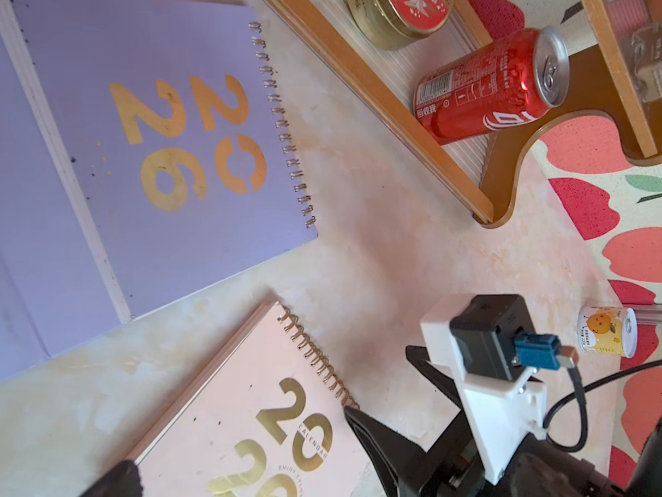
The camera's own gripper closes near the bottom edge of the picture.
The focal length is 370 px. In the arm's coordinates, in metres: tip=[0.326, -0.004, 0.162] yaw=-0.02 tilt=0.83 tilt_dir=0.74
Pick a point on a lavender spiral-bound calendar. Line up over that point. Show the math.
Lavender spiral-bound calendar: at (166, 134)
Going straight down, the gripper lands at: (161, 374)
Error right in the picture ≈ -0.005 m
Error up in the picture ≈ 0.128 m
Picture right, in the arm's axes = (cos(yaw), sin(yaw)) = (cos(-0.02), sin(-0.02)) = (1.000, -0.020)
Picture up, in the arm's axes = (-sin(yaw), cos(yaw)) = (0.020, 1.000)
Move = error right · picture right + error up · picture up = -0.005 · (1.000, -0.020) + 0.128 · (0.020, 1.000) = (-0.002, 0.128) m
Goal = tip + move = (0.326, -0.004) + (-0.002, 0.128) = (0.324, 0.124) m
Distance to move = √((-0.002)² + 0.128²) = 0.128 m
Lined up before the move (within 0.02 m)? 0.128 ≥ 0.02, so no
